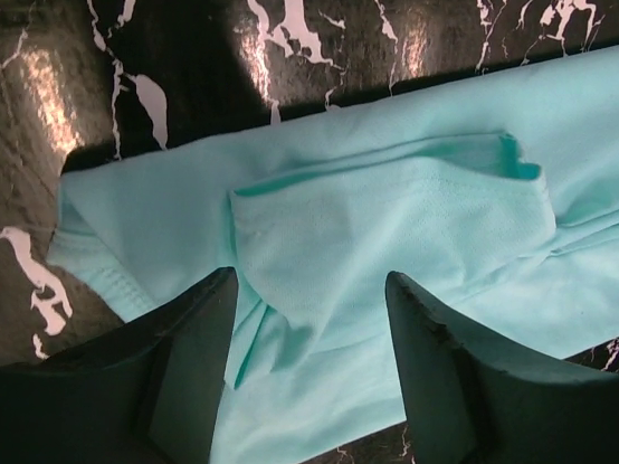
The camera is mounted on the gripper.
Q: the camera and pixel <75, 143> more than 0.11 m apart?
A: yes
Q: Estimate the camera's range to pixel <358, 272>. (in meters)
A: Around 0.185 m.
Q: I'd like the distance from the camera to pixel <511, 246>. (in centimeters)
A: Roughly 20.7 cm from the viewpoint.
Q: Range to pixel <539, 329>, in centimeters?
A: Approximately 30.1 cm.
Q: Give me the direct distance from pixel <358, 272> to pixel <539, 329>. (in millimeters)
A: Best guess: 189 mm.
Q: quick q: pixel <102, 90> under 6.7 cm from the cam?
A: no
